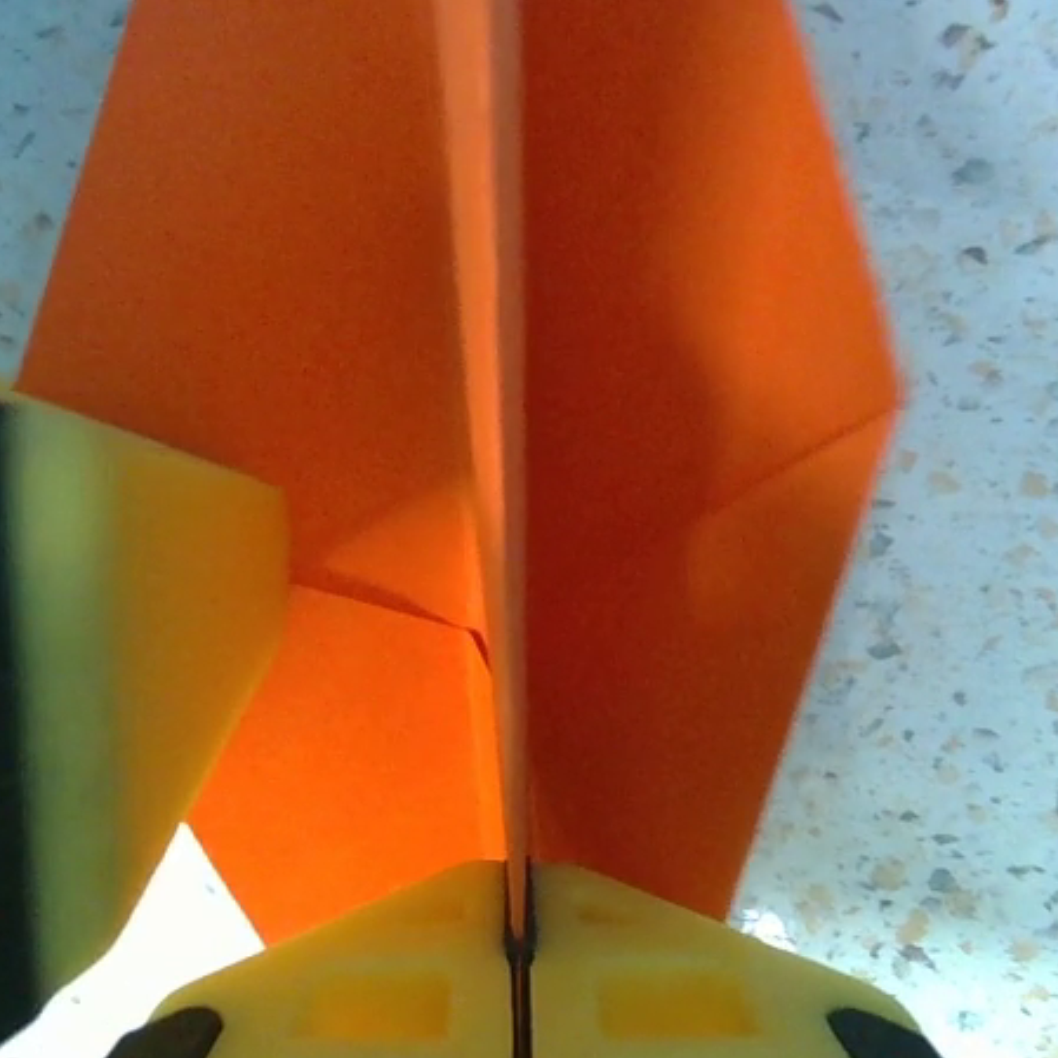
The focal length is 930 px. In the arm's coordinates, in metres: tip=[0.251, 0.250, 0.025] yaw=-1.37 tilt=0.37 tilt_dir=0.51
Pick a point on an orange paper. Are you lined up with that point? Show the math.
Orange paper: pixel (496, 272)
Spot straight below the gripper: (531, 870)
Error right in the image: about -0.002 m
Error up in the image: about 0.064 m
Image right, in the arm's axes = (cos(yaw), sin(yaw)) = (cos(-1.37), sin(-1.37)) = (0.199, -0.980)
Image up, in the arm's axes = (-sin(yaw), cos(yaw)) = (0.980, 0.199)
Move = error right * image right + error up * image up = -0.002 * (0.199, -0.980) + 0.064 * (0.980, 0.199) = (0.062, 0.015) m
New position = tip + move = (0.251, 0.250) + (0.062, 0.015) = (0.313, 0.265) m
Length of the move = sqrt(0.062^2 + 0.015^2) = 0.064 m
Lined up (within 0.02 m)? 0.064 >= 0.02, so no
